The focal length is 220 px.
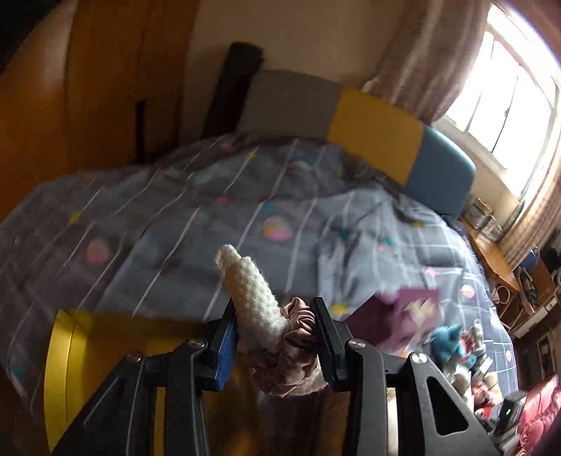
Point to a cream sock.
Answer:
[252,294]

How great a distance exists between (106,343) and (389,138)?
1.035 metres

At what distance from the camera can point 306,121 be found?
2.473ft

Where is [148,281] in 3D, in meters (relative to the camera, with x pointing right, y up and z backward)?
(-0.206, -0.058, -0.303)

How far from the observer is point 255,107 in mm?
768

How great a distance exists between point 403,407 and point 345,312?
11.71 inches

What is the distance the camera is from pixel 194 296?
307 millimetres

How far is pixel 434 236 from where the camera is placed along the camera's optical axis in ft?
1.882

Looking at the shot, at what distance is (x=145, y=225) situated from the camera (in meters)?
0.356

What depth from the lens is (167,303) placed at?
28.8 cm

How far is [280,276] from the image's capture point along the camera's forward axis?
368 millimetres

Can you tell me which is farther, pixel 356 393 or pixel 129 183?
pixel 129 183

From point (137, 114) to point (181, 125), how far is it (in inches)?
16.21

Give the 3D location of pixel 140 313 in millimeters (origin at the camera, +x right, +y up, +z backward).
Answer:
(-201, -101, -263)

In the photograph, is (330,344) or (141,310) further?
(141,310)

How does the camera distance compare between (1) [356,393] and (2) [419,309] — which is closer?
(1) [356,393]

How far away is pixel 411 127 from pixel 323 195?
1.934 ft

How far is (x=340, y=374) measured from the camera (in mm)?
65
